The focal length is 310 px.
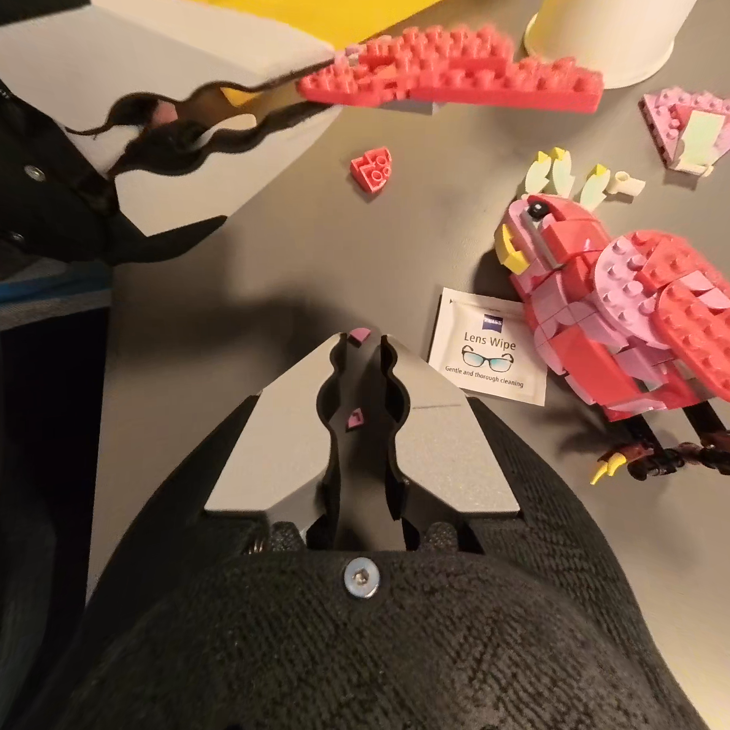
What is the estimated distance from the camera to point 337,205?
0.597 feet

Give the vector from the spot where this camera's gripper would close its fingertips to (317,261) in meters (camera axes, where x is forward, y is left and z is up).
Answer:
(0.019, 0.026, 0.045)

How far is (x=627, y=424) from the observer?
0.130m

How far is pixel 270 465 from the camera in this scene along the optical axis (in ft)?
0.242

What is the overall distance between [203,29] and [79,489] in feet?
0.987

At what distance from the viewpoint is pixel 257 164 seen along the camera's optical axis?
0.377ft

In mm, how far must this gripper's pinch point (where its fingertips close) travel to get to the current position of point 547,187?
123

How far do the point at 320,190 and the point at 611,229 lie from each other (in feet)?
0.537

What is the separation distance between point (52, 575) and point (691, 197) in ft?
1.503

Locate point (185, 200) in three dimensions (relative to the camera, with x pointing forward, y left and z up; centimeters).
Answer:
(12.6, 7.4, 6.7)

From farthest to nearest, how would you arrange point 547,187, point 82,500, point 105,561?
point 82,500 > point 547,187 > point 105,561

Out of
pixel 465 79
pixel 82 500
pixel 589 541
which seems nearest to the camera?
pixel 589 541

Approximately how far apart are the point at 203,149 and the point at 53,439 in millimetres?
265

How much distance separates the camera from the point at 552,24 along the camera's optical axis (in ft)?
0.604

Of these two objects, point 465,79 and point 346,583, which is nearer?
point 346,583

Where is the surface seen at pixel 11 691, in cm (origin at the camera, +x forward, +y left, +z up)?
(18.5, 21.3, -19.7)

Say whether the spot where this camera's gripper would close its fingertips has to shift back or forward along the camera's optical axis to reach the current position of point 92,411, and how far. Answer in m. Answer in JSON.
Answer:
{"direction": "forward", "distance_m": 0.101}

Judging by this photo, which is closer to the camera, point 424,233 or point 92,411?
point 424,233

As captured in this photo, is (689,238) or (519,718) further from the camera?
(689,238)

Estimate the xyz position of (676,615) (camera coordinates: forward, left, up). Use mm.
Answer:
(116, -118, -95)

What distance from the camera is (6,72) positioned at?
0.092 m

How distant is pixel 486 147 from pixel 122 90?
0.180 metres

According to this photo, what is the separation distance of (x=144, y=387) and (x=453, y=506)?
0.164 m

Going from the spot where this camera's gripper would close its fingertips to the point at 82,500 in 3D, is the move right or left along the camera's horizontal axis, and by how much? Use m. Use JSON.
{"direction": "left", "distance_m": 0.218}

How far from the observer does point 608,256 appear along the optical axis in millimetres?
114

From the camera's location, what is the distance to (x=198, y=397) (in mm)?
155

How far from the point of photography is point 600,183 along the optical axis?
0.505ft
